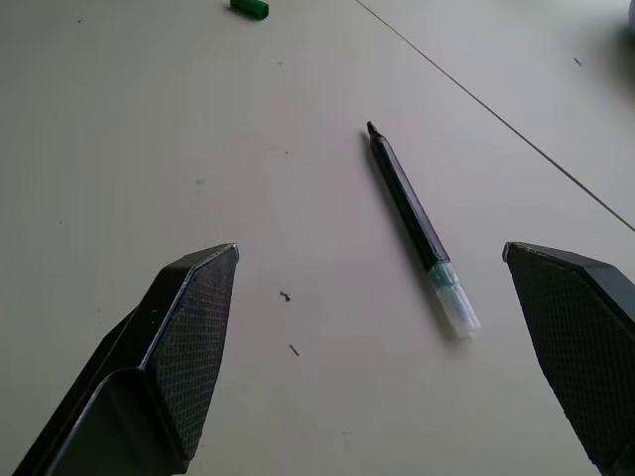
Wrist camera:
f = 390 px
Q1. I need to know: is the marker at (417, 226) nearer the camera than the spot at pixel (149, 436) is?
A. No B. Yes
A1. A

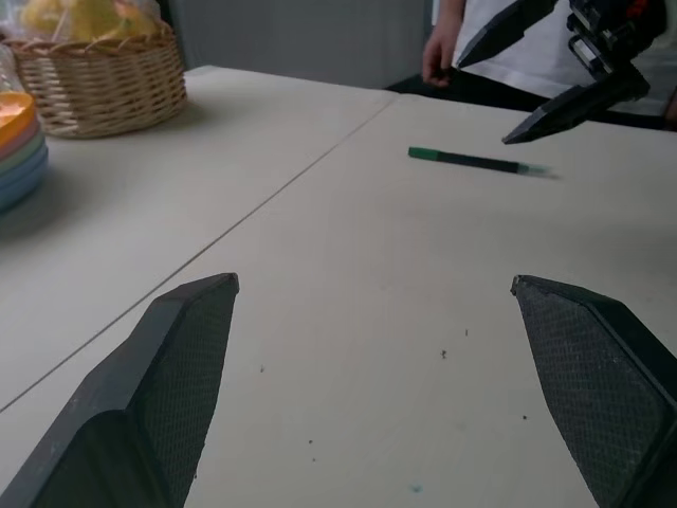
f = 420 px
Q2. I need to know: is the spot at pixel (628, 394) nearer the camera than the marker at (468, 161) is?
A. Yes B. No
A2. A

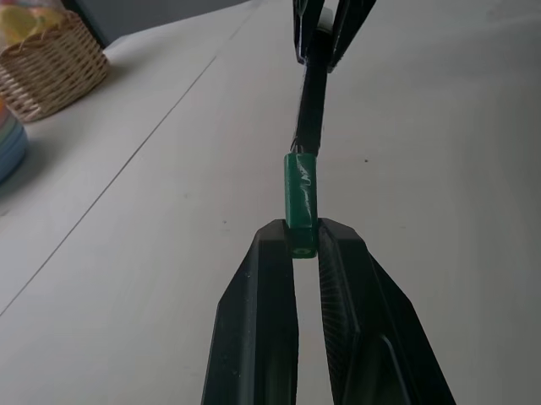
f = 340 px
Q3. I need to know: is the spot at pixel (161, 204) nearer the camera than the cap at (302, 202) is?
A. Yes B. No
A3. B

